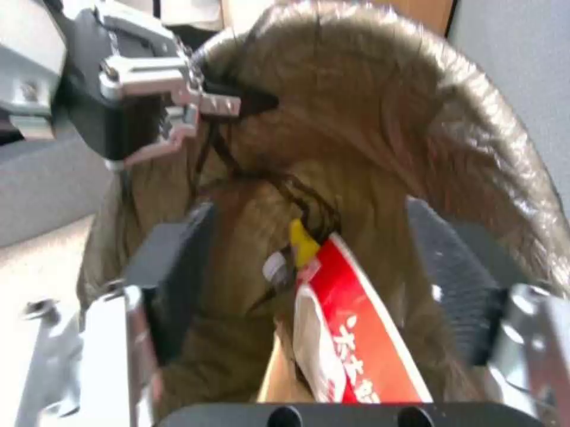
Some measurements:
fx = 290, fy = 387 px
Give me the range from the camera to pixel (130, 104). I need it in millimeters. 155 millimeters or so.
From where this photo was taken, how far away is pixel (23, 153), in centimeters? Looks like 62.0 centimeters.
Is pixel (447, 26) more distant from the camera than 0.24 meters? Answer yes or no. yes
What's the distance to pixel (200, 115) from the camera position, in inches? Roughly 7.7 inches.
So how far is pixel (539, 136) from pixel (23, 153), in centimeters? Looks like 95.8 centimeters.
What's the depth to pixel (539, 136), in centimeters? The camera is 42.5 centimeters from pixel (539, 136).
